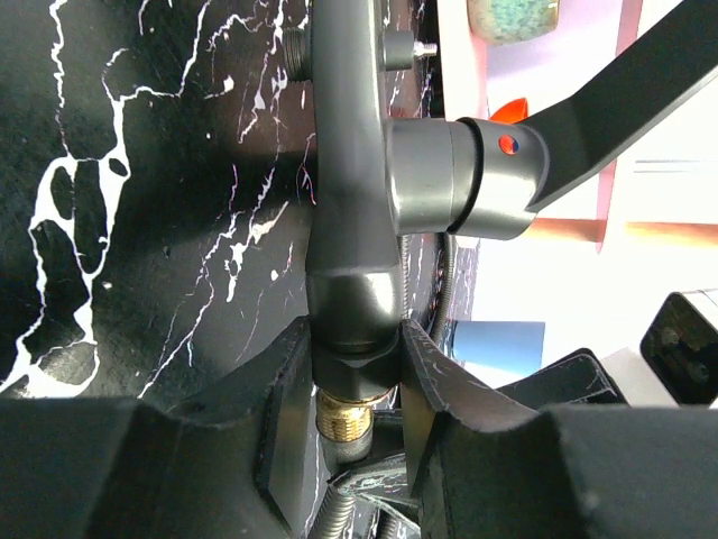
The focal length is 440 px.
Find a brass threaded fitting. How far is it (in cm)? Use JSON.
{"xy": [342, 421], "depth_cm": 15.2}
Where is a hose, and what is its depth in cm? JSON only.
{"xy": [338, 505], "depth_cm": 17.4}
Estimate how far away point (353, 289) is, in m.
0.119
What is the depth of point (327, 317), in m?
0.125
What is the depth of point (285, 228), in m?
0.228
